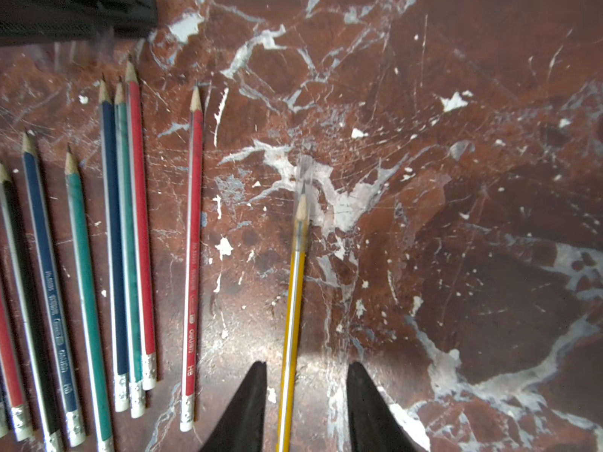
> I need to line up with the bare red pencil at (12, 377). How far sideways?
left 0.184 metres
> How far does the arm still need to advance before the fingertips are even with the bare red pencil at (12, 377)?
0.039 metres
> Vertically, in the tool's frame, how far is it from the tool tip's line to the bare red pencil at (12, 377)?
down 0.061 metres
